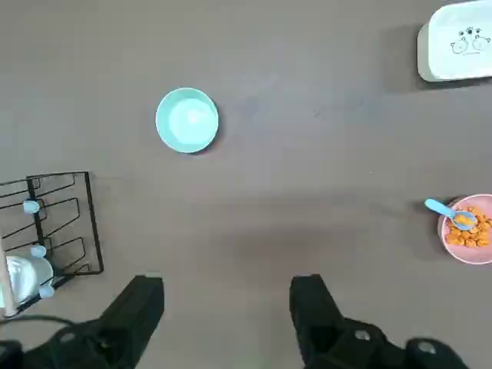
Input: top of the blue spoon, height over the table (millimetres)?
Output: 71 mm.
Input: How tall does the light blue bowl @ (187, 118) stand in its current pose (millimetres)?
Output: 34 mm.
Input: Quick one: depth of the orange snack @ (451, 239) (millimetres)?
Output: 587 mm.
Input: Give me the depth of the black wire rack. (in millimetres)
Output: 644 mm.
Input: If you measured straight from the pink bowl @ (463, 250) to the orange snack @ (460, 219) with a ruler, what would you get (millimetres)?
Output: 66 mm.
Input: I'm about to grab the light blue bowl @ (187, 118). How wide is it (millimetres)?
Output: 117 mm.
